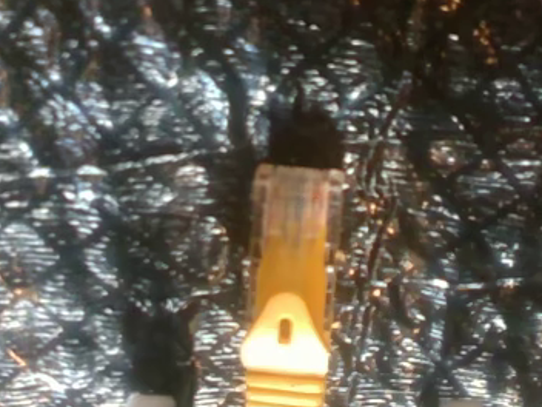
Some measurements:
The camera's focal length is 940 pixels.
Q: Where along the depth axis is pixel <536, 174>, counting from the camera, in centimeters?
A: Its depth is about 12.4 centimeters.
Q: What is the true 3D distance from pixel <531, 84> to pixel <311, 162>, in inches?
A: They're about 1.2 inches apart.
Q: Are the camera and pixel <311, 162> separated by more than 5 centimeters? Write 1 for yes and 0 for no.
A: 1
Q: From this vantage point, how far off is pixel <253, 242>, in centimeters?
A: I'd say 12.6 centimeters.
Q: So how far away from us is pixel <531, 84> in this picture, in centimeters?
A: Maybe 11.7 centimeters.
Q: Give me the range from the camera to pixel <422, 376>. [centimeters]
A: Pixel <422, 376> sits about 14.2 centimeters away.
